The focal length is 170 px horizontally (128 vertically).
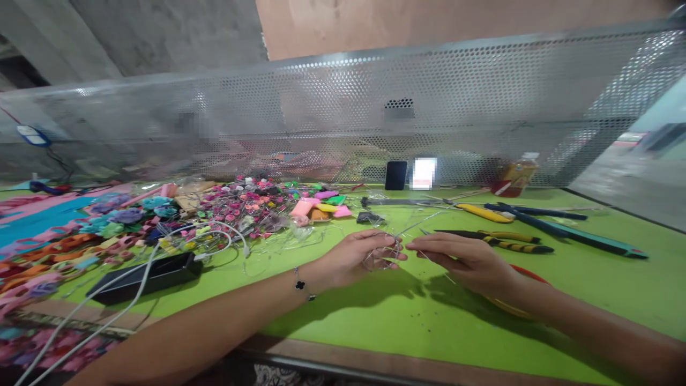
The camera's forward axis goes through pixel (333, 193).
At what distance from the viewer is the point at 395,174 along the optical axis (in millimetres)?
633

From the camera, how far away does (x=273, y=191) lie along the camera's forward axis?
53.4 centimetres

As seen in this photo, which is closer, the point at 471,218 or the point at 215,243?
the point at 215,243

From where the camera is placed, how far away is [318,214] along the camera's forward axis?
488 millimetres

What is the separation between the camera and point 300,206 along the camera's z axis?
0.508 metres

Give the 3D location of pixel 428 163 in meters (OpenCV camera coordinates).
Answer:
(0.329, -0.137, 0.584)

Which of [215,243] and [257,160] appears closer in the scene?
[215,243]

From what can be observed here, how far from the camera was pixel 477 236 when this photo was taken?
1.244 ft

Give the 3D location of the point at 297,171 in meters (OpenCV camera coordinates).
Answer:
(-0.181, -0.151, 0.858)

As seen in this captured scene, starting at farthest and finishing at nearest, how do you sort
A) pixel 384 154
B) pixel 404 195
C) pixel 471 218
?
pixel 384 154, pixel 404 195, pixel 471 218

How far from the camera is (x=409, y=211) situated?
1.683ft

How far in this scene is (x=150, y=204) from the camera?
0.516 metres

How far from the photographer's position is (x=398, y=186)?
0.646 m

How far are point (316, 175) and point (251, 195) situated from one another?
1.447 feet

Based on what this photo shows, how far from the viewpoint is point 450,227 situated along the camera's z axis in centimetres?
43.1

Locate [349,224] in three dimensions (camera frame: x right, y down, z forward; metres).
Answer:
(0.045, 0.113, 0.463)

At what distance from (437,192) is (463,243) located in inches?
19.15

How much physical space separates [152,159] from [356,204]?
1.617m

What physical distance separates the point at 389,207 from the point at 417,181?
201 millimetres

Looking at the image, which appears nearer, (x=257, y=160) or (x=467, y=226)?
(x=467, y=226)

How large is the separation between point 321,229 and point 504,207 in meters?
0.537

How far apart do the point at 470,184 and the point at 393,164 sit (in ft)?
1.112

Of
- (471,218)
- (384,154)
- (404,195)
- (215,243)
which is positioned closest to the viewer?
(215,243)
